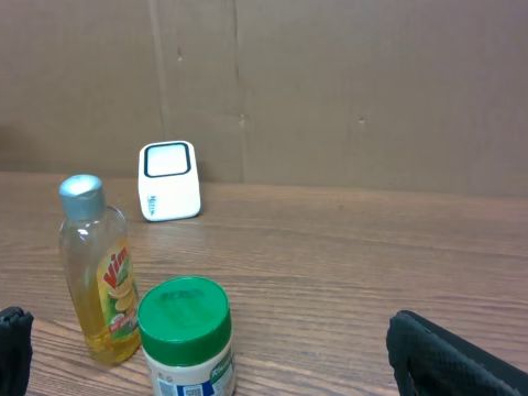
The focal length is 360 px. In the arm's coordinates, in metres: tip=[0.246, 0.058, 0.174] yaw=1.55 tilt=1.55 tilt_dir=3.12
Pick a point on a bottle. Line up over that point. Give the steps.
Bottle: pixel (95, 249)
Spot straight below the gripper: below the picture
Error right in the picture ≈ -0.098 m
Error up in the picture ≈ 0.156 m
Picture right, in the arm's axes = (cos(yaw), sin(yaw)) = (cos(1.55), sin(1.55)) = (0.021, 1.000)
Picture up, in the arm's axes = (-sin(yaw), cos(yaw)) = (-1.000, 0.021)
Move = error right * picture right + error up * picture up = -0.098 * (0.021, 1.000) + 0.156 * (-1.000, 0.021) = (-0.158, -0.095) m
New position = tip + move = (0.246, 0.058) + (-0.158, -0.095) = (0.088, -0.037) m
Length of the move = sqrt((-0.158)^2 + (-0.095)^2) = 0.184 m
Lined up already (within 0.02 m)? 0.184 >= 0.02, so no
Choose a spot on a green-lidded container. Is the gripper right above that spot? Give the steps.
Green-lidded container: pixel (185, 307)
Spot straight below the gripper: below the picture
Error right in the picture ≈ -0.030 m
Error up in the picture ≈ 0.122 m
Picture right, in the arm's axes = (cos(yaw), sin(yaw)) = (cos(1.55), sin(1.55)) = (0.021, 1.000)
Picture up, in the arm's axes = (-sin(yaw), cos(yaw)) = (-1.000, 0.021)
Move = error right * picture right + error up * picture up = -0.030 * (0.021, 1.000) + 0.122 * (-1.000, 0.021) = (-0.123, -0.027) m
New position = tip + move = (0.246, 0.058) + (-0.123, -0.027) = (0.123, 0.031) m
Length of the move = sqrt((-0.123)^2 + (-0.027)^2) = 0.126 m
Lined up (within 0.02 m)? 0.126 >= 0.02, so no
